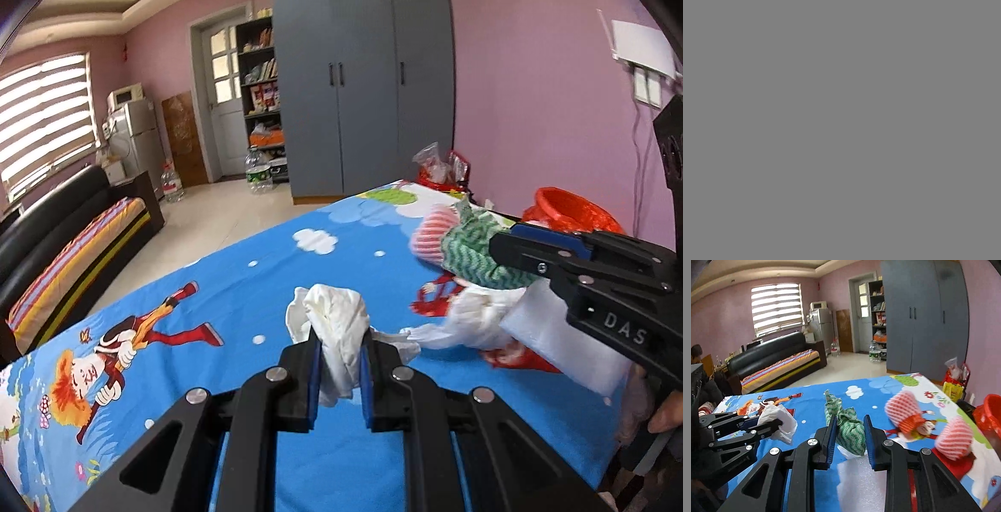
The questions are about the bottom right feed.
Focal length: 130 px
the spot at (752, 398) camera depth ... 48.2 centimeters
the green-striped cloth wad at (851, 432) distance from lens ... 11.5 centimeters
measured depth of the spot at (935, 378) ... 145.9 centimeters
